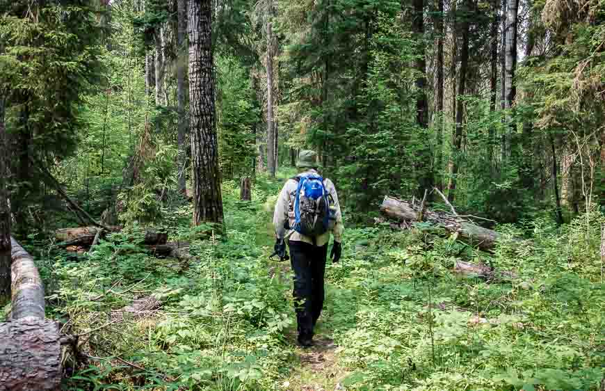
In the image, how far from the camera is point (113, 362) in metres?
3.33

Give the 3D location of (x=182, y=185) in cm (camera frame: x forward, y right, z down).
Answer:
(1341, -406, -34)

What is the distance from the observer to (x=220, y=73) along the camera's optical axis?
53.2 feet

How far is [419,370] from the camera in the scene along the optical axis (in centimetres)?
347

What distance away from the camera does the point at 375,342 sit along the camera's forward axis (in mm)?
3998

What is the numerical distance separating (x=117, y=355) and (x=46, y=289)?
2.50 meters

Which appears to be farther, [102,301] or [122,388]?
[102,301]

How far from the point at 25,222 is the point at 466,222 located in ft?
32.0

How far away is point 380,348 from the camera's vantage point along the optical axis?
143 inches

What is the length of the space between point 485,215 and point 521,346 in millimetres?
9137

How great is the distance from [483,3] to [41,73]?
13.8m

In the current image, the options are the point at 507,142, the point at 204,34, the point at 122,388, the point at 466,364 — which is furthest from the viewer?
the point at 507,142

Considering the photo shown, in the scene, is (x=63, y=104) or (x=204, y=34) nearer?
(x=204, y=34)

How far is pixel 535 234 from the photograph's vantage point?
837 centimetres

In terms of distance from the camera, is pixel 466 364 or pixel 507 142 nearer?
pixel 466 364

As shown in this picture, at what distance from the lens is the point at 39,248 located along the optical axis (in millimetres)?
7590

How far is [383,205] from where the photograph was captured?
10117mm

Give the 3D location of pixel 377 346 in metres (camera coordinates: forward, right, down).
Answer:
(3.80, 0.72, 1.44)

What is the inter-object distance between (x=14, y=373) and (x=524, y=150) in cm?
1367

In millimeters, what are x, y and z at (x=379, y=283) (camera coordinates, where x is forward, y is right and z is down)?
(6199, 1203, 1377)

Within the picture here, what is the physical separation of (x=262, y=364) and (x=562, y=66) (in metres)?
9.81

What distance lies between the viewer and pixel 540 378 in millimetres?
2631

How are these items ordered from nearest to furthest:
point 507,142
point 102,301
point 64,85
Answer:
point 102,301, point 64,85, point 507,142
